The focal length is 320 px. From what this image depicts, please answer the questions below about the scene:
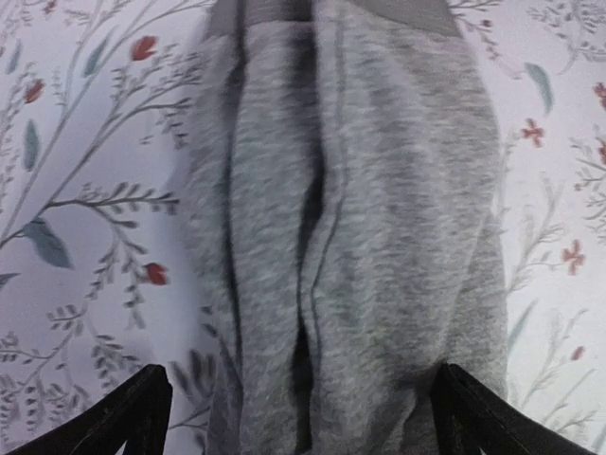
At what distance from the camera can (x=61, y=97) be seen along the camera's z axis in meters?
0.123

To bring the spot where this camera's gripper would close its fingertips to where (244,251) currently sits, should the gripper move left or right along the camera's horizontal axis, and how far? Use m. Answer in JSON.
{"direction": "left", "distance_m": 0.017}

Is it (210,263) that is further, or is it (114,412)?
(210,263)

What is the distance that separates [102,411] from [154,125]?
0.338ft

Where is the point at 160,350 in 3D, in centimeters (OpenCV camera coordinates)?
(-5.2, 4.7, 10.5)

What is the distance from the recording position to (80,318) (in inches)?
4.27

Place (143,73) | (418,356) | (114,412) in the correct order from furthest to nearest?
(143,73) > (418,356) > (114,412)

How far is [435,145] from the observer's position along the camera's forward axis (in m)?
0.101

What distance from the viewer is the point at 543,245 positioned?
0.102 metres

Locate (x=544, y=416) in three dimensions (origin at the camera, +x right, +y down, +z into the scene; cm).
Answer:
(10.3, 8.2, 9.2)

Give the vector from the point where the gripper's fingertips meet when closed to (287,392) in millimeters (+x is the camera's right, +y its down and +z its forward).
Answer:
(-4, 2, -1)

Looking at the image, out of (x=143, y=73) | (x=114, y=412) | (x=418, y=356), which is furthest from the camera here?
(x=143, y=73)

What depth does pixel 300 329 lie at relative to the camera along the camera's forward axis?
3.69 inches

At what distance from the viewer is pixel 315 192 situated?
0.321ft

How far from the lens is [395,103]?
99 mm

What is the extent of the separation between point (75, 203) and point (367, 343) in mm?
127

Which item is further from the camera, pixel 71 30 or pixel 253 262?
pixel 71 30

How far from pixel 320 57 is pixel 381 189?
0.164ft

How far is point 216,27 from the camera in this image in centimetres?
11.9

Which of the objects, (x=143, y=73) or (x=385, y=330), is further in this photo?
(x=143, y=73)

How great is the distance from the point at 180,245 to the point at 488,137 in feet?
0.394

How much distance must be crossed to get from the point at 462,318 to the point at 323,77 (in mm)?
93

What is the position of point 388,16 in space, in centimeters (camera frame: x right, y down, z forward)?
(3.6, -8.5, 11.1)

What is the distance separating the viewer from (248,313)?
0.094 m

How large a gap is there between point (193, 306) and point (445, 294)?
0.278 feet

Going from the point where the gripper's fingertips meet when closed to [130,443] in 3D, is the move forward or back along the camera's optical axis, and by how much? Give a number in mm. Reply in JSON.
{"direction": "back", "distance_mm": 20}

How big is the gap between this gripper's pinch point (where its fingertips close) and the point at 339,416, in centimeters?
1.5
